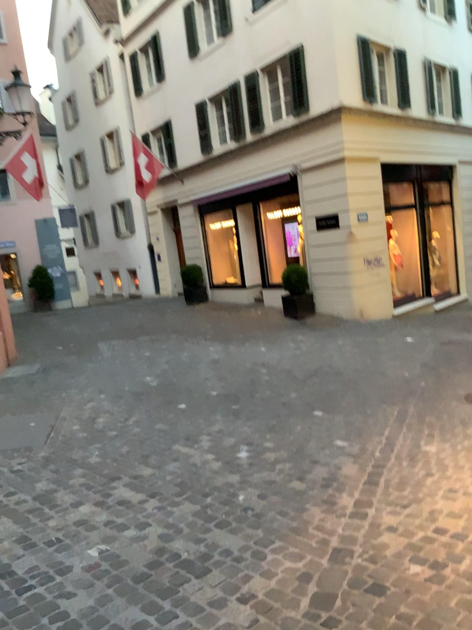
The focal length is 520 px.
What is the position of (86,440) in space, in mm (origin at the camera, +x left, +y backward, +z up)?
(1301, -4586, -1156)

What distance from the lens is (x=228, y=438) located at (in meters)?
4.38

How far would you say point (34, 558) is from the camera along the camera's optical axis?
2.73 m

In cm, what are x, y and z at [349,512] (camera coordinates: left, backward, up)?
(-66, -305, -118)

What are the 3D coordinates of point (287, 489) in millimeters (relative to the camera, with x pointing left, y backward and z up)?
(-341, -3396, -1174)

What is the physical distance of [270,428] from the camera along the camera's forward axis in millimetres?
4496

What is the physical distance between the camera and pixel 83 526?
10.1 feet

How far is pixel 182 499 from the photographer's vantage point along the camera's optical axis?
3342 mm

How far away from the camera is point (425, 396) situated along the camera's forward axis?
473cm

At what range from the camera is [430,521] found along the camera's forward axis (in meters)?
2.85

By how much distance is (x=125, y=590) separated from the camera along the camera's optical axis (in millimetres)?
2367

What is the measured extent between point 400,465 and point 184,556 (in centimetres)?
168

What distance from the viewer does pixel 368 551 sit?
2.61 meters

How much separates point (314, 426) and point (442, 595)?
227 cm

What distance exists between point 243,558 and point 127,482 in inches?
52.0
